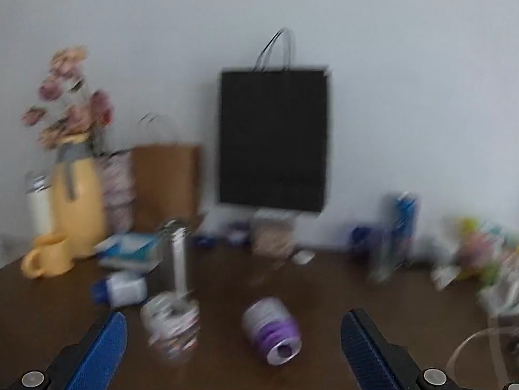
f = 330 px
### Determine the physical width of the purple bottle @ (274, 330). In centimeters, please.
7.3 centimeters

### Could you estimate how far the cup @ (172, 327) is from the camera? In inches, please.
15.9 inches

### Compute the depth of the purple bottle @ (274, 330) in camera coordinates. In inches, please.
17.2 inches

